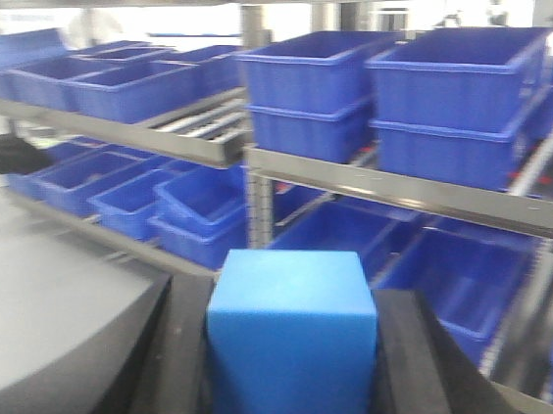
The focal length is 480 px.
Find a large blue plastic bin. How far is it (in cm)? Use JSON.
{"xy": [331, 137], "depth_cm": 139.2}
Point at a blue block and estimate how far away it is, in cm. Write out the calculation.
Position in the image: (292, 320)
Edges: (211, 349), (374, 352)
Span in the image = √((374 - 211)² + (352 - 349)²) = 163 px
Real span ≈ 3.2 cm
Distance = focal length · real span / span in the image = 480 · 3.2 / 163 = 9.4 cm
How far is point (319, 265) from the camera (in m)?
0.112
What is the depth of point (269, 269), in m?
0.110
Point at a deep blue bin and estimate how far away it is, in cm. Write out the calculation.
Position in the image: (132, 93)
Edges: (77, 107), (193, 79)
Span in the image = √((193 - 77)² + (107 - 79)²) = 119 px
Real span ≈ 52.0 cm
Distance = focal length · real span / span in the image = 480 · 52.0 / 119 = 209.7 cm
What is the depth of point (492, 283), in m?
1.649
